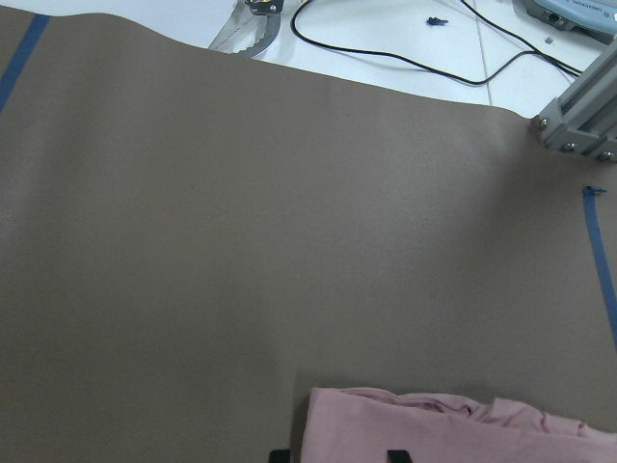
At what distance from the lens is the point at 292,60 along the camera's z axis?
1.587 feet

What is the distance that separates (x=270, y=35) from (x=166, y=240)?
0.306m

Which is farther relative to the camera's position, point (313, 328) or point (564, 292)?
point (564, 292)

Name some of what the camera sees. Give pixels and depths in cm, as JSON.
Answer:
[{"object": "shirt", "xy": [453, 428], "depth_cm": 23.4}]

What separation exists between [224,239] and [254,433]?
10.4cm

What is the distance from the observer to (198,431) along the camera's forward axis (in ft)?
0.689

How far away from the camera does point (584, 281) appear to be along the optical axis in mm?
296

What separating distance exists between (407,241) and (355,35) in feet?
1.103

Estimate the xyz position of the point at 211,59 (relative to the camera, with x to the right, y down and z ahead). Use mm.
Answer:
(-69, -123, 316)

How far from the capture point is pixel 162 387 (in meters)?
0.215

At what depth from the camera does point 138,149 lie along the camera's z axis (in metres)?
0.271

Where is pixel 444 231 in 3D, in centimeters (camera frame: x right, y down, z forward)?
(8.8, -0.2, 29.1)

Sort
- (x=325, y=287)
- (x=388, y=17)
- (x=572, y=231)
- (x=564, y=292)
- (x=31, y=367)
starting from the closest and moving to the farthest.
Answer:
(x=31, y=367), (x=325, y=287), (x=564, y=292), (x=572, y=231), (x=388, y=17)

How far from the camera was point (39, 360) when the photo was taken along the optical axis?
0.209 metres

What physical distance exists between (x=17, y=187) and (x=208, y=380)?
14.9 cm

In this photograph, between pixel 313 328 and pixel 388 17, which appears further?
pixel 388 17

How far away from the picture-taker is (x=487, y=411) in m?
0.243

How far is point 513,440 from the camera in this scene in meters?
0.238
